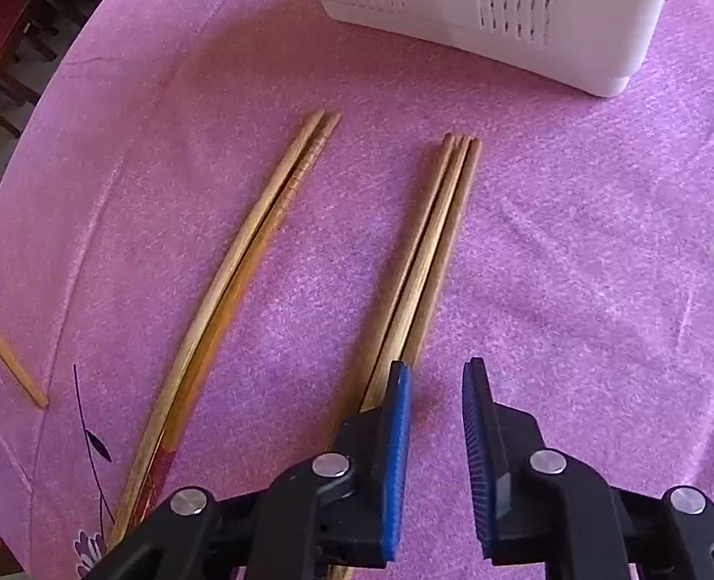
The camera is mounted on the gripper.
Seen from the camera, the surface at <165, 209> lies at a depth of nineteen centimetres.
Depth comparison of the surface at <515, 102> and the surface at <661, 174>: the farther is the surface at <515, 102>.
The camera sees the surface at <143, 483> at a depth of sixteen centimetres.
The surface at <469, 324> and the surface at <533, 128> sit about seven centimetres from each other.
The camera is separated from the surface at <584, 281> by thirteen centimetres.
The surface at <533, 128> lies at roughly fourteen centimetres from the camera.
